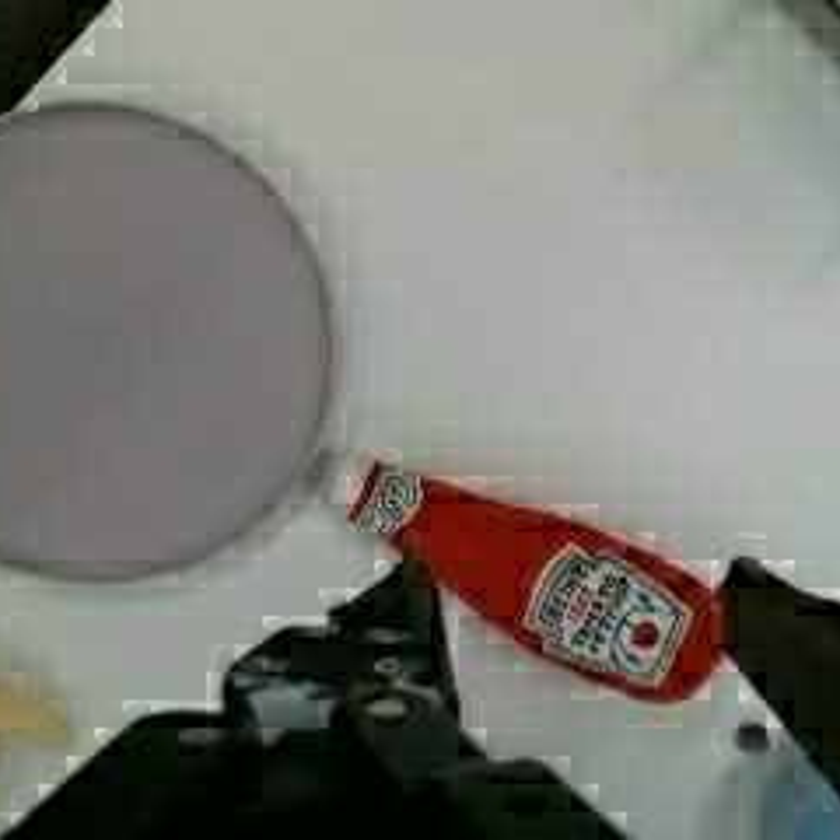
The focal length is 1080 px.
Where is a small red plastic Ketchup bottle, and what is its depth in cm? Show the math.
Pixel: (593, 603)
Edge pixels: (334, 473), (716, 664)
Span in the image = √((716 − 334)² + (664 − 473)²) = 427 px
Actual span ≈ 21.2 cm
Distance from the camera = focal length × actual span / span in the image = 1080 × 21.2 / 427 = 53.6 cm
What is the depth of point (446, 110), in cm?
58.0
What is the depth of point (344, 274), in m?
0.58
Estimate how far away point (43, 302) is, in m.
0.56
